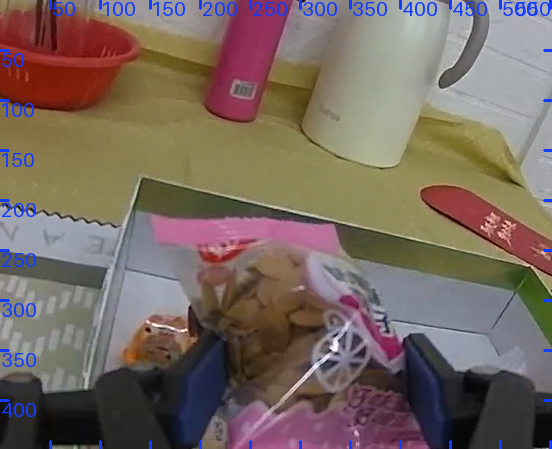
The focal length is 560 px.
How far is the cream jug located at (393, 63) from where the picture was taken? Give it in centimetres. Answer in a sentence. Judging by eye, the cream jug located at (393, 63) is 59.4 cm from the camera.
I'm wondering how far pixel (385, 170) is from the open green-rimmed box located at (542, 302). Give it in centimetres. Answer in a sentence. A straight line from the open green-rimmed box located at (542, 302) to pixel (385, 170) would be 32.7 cm long.
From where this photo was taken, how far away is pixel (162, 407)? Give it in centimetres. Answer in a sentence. Pixel (162, 407) has a depth from the camera of 10.2 cm.
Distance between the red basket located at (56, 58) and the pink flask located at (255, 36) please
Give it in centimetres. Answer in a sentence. distance from the red basket located at (56, 58) to the pink flask located at (255, 36) is roughly 22.8 cm
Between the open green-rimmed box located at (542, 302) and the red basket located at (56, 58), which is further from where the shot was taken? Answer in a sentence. Checking the red basket located at (56, 58) against the open green-rimmed box located at (542, 302), the farther from the camera turns out to be the red basket.
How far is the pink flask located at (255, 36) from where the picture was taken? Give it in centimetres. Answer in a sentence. The camera sees the pink flask located at (255, 36) at a depth of 59.6 cm.
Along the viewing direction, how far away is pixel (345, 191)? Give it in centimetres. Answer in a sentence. The estimated depth of pixel (345, 191) from the camera is 57.1 cm.
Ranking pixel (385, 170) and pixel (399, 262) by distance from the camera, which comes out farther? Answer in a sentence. Of pixel (385, 170) and pixel (399, 262), the more remote from the camera is pixel (385, 170).
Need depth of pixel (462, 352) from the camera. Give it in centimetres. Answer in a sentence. Pixel (462, 352) lies at roughly 38.1 cm from the camera.
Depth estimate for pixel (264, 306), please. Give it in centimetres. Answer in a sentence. The estimated depth of pixel (264, 306) from the camera is 14.2 cm.
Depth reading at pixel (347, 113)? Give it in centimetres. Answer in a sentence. Pixel (347, 113) lies at roughly 62.8 cm from the camera.
